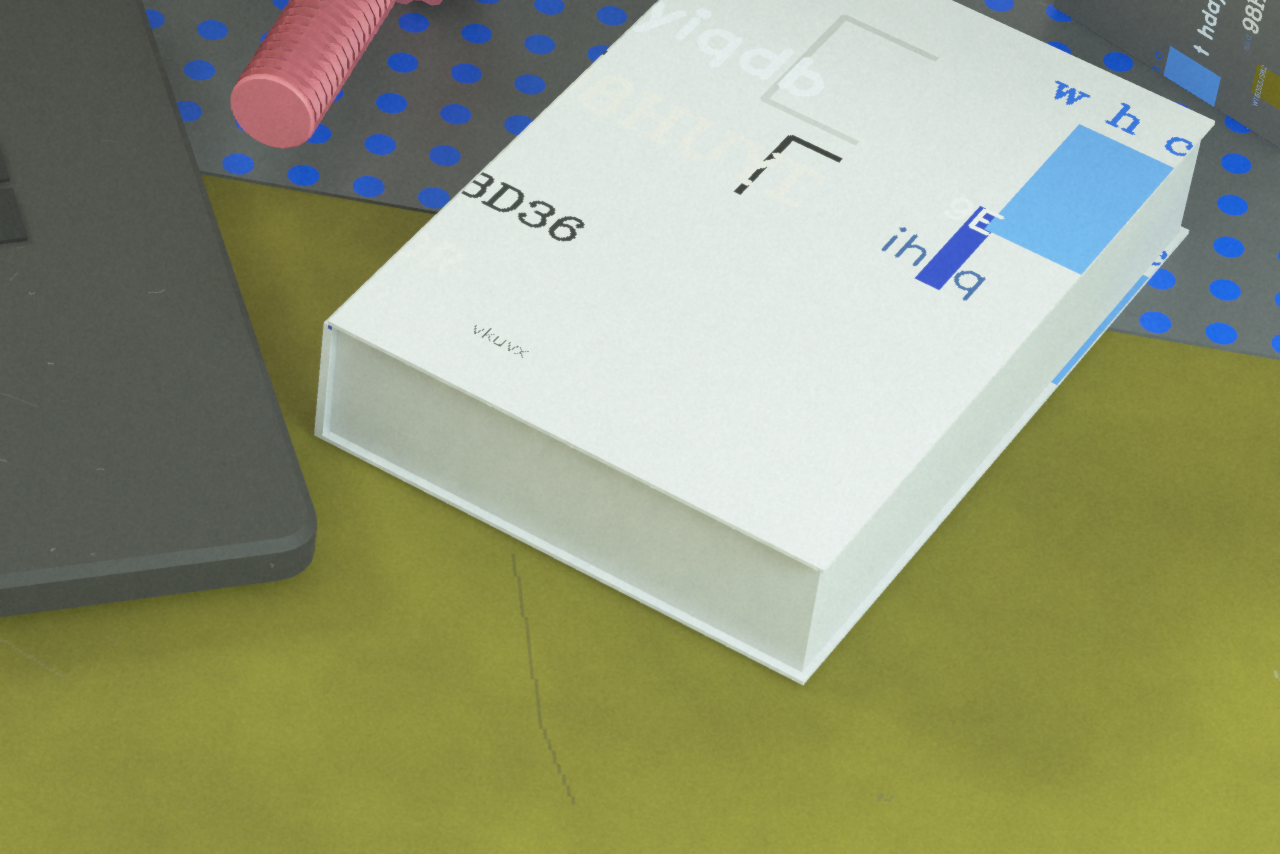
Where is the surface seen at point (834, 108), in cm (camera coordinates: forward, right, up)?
(112.3, 4.2, 6.8)

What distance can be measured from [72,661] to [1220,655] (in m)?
0.23

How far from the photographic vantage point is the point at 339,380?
42.09 inches

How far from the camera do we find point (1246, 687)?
1057 millimetres

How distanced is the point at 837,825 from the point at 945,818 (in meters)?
0.02

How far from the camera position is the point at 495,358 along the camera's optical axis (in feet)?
3.46

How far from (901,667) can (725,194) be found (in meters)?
0.11

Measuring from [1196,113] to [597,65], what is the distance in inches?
5.13

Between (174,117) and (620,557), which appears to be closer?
(620,557)

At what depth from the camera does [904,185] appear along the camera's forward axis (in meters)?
1.11

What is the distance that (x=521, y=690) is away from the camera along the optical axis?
103.5cm

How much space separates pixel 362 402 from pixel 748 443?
0.08 metres

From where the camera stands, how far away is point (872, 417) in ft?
3.46

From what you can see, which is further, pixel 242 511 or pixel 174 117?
pixel 174 117

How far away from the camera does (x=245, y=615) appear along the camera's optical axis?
1042 millimetres

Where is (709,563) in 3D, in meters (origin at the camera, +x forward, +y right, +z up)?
(1.041, 0.014, -0.027)

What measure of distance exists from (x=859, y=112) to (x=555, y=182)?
0.07m

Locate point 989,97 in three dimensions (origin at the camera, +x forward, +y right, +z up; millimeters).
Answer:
(1131, 75, 71)

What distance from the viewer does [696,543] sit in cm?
103.9

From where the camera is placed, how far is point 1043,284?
42.85 inches
